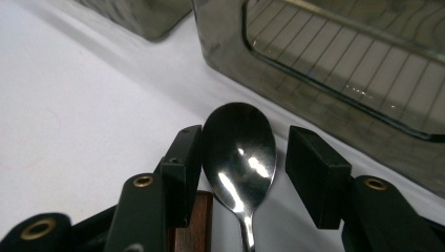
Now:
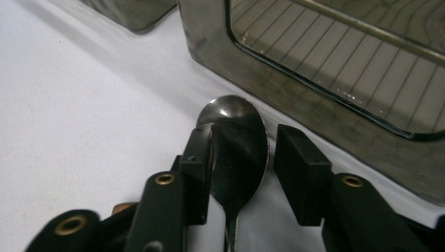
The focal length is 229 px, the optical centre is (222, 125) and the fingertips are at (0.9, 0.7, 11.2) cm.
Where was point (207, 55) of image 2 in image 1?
[221, 60]
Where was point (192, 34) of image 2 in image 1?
[207, 40]
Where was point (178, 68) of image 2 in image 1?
[194, 74]
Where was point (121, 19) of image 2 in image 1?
[137, 29]
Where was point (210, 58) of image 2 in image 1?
[224, 63]
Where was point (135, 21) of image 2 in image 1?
[151, 30]
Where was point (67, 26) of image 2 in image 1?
[87, 38]
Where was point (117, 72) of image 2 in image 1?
[135, 81]
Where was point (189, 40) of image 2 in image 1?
[204, 47]
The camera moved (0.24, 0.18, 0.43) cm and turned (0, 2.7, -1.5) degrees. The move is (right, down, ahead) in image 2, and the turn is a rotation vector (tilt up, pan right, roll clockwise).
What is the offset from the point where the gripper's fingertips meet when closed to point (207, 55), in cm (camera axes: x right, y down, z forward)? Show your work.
Match in image 1: (221, 60)
Lens distortion: small
Corrected for the turn = (221, 60) rotated by (0, -2.7, 1.5) degrees = (212, 60)
Disparity in x = 212 - 207 = 5 px, too small to triangulate
Estimated depth ≈ 12.4 cm
Right of the camera = (x - centre x) * depth / focal length = (207 - 222) * 12.4 / 229 = -0.8 cm
Down from the camera = (y - centre y) * depth / focal length = (55 - 125) * 12.4 / 229 = -3.8 cm
Offset = (right, down, depth) - fingertips = (-0.8, -3.8, 12.4) - (0.9, 0.7, 11.2) = (-1.7, -4.5, 1.2) cm
Between the fingers? no
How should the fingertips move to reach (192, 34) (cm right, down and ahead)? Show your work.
Match in image 1: (207, 40)
Lens distortion: small
Corrected for the turn = (207, 40) rotated by (0, -2.7, 1.5) degrees = (198, 39)
Disparity in x = 198 - 192 = 6 px, too small to triangulate
Estimated depth ≈ 11.8 cm
Right of the camera = (x - centre x) * depth / focal length = (192 - 222) * 11.8 / 229 = -1.5 cm
Down from the camera = (y - centre y) * depth / focal length = (34 - 125) * 11.8 / 229 = -4.7 cm
Offset = (right, down, depth) - fingertips = (-1.5, -4.7, 11.8) - (0.9, 0.7, 11.2) = (-2.4, -5.4, 0.6) cm
Between the fingers? no
